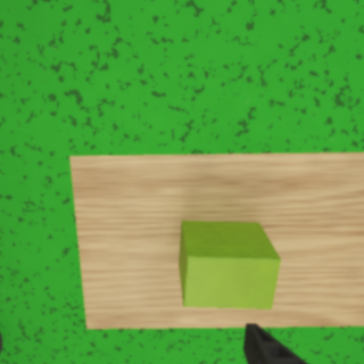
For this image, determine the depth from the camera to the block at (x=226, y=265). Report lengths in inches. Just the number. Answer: 12.5
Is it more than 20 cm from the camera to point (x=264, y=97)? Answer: yes
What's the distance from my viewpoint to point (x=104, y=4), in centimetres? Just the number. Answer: 29.8
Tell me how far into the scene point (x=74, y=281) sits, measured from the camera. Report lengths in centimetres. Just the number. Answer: 39.5
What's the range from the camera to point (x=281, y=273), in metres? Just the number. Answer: 0.409
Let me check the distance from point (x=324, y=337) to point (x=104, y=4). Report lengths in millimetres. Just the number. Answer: 436
